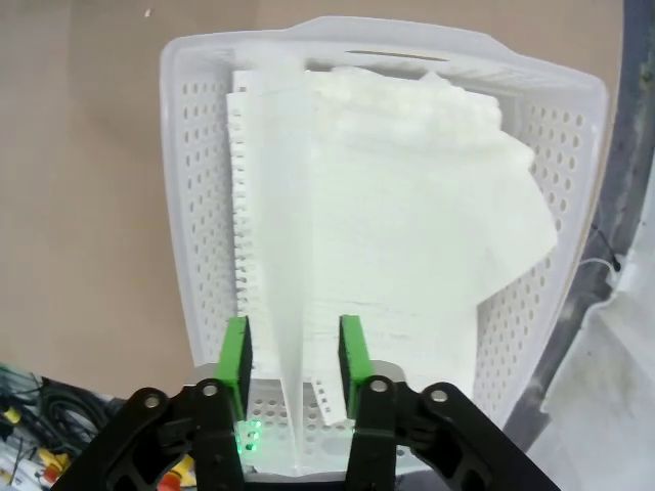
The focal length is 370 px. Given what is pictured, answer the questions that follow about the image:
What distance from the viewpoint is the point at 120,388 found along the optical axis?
0.327 m

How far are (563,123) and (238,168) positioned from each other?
0.195m

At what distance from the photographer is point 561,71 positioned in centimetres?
13.6

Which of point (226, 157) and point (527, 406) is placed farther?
point (527, 406)

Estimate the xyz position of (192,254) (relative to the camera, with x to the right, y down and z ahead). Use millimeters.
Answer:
(-73, 1, 189)

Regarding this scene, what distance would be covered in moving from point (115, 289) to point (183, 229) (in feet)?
0.504

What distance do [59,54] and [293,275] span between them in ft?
0.829

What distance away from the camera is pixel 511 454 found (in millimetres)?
73

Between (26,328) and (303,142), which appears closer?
(303,142)

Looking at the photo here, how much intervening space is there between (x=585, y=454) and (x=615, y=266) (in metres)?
0.781

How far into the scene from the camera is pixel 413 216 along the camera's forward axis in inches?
9.05

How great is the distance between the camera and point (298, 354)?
282 millimetres

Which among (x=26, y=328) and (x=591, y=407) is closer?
(x=26, y=328)

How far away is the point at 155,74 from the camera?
20.8cm

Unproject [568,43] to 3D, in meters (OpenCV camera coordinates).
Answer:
(0.159, -0.139, 0.183)

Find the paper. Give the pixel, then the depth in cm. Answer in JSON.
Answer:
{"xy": [410, 205], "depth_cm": 22.7}

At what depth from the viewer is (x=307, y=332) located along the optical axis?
0.274 meters

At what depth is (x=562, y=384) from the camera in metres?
1.363

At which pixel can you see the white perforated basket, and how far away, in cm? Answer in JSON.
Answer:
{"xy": [193, 154], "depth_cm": 17.8}
